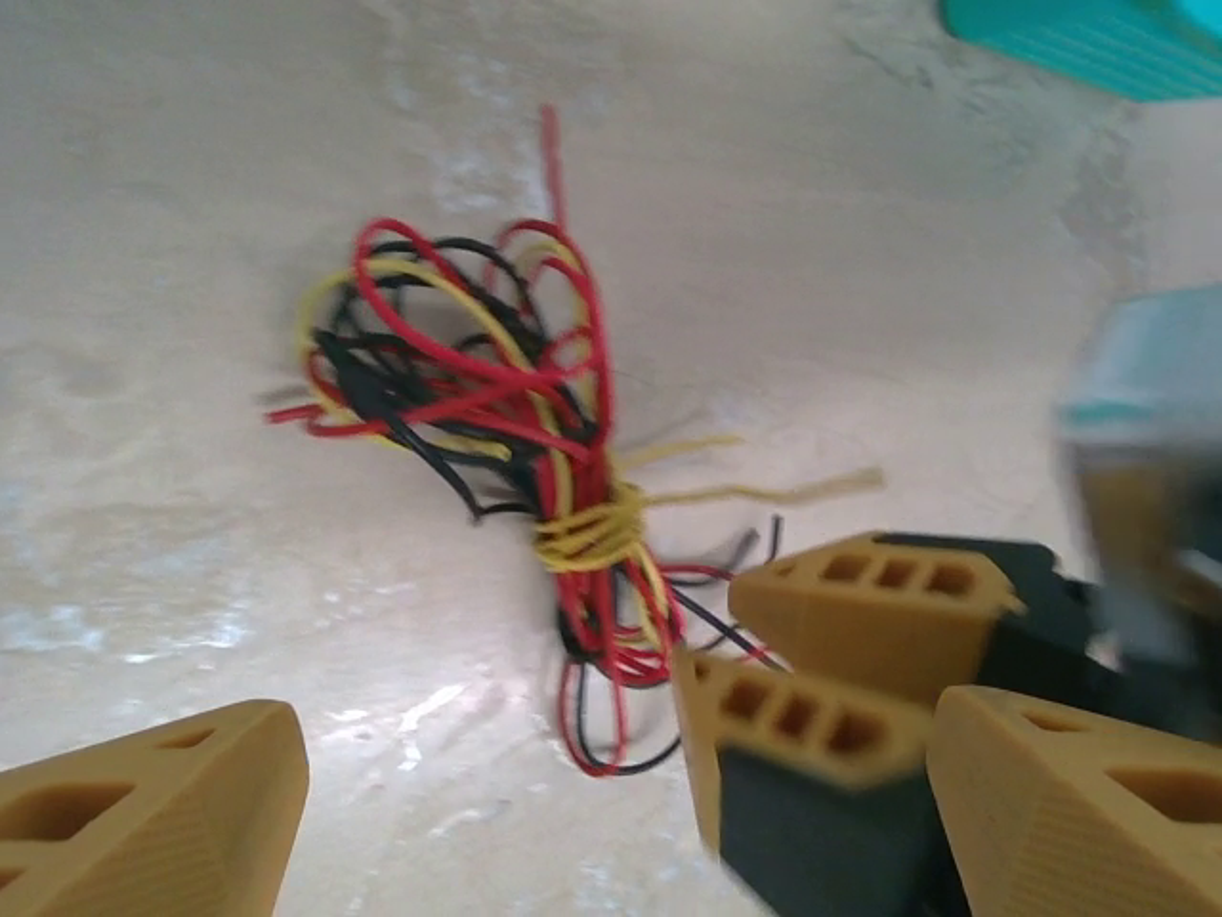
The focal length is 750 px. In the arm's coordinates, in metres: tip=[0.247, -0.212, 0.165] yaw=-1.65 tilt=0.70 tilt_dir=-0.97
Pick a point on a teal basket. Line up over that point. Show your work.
Teal basket: pixel (1138, 48)
Where the gripper would land: (332, 551)
Gap right in the picture: about 0.319 m
Gap up in the picture: about 0.201 m
Picture right, in the arm's axes = (cos(yaw), sin(yaw)) = (cos(-1.65), sin(-1.65)) = (-0.079, -0.997)
Picture up, in the arm's axes = (-sin(yaw), cos(yaw)) = (0.997, -0.079)
Move = gap right * picture right + gap up * picture up = 0.319 * (-0.079, -0.997) + 0.201 * (0.997, -0.079) = (0.175, -0.334) m
New position = tip + move = (0.247, -0.212) + (0.175, -0.334) = (0.422, -0.546) m
Distance to move = sqrt(0.175^2 + (-0.334)^2) = 0.377 m
Lined up to begin with (within 0.02 m)? 0.377 >= 0.02, so no
